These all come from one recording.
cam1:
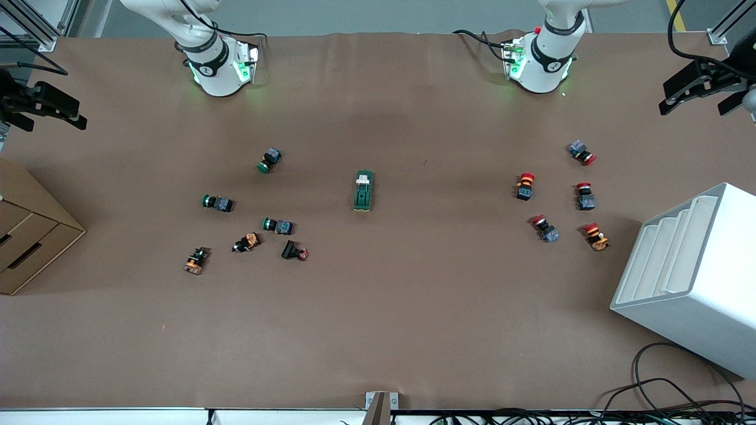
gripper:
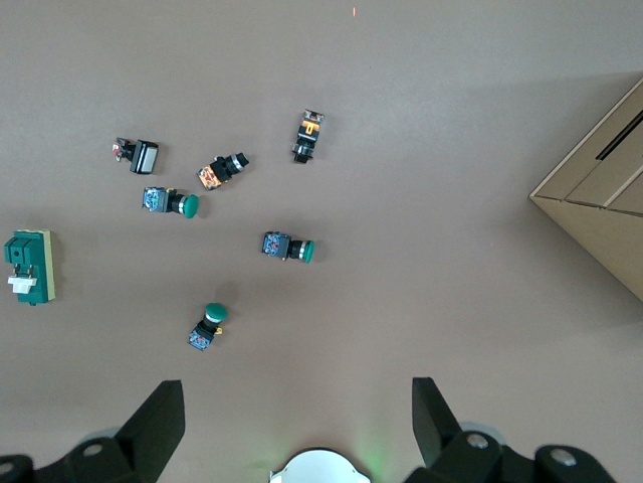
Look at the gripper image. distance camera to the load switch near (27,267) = 24 inches
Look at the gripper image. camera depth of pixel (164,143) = 24 inches
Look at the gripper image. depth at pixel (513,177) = 24 inches
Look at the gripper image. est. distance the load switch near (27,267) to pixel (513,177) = 31 inches
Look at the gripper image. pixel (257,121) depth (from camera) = 24 inches
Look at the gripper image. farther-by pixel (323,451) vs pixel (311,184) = 4 inches
